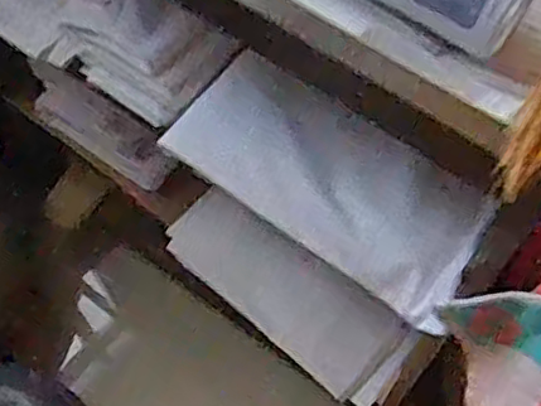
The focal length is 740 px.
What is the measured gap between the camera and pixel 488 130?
0.48 metres

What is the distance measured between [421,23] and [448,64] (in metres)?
0.04

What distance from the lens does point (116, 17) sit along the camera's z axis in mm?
782

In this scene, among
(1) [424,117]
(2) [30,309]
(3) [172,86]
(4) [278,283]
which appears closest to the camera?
(1) [424,117]

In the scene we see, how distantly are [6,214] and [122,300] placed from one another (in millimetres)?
252

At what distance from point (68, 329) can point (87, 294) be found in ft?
0.22

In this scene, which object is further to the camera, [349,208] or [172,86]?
[172,86]

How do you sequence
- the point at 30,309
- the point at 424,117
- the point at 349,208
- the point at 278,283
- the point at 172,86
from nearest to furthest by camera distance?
the point at 424,117 → the point at 349,208 → the point at 172,86 → the point at 278,283 → the point at 30,309

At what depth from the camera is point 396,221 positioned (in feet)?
2.22

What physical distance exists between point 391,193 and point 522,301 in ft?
0.56

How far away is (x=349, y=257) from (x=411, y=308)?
74mm

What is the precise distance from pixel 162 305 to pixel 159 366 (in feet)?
0.36

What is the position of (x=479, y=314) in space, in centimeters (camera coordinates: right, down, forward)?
(16.6, 8.8, 58.8)

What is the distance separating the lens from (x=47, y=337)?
126.3cm

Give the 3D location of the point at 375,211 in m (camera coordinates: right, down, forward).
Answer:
(0.097, 0.008, 0.684)

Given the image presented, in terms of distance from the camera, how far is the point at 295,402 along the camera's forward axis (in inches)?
54.38

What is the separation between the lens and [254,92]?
0.73m

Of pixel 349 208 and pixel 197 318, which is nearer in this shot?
pixel 349 208

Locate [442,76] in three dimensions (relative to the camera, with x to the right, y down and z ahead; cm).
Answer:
(12.8, -9.5, 55.5)

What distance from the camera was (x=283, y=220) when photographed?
28.05 inches

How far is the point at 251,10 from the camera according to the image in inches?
21.00

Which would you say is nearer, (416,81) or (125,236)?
(416,81)

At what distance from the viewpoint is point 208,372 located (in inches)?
53.15
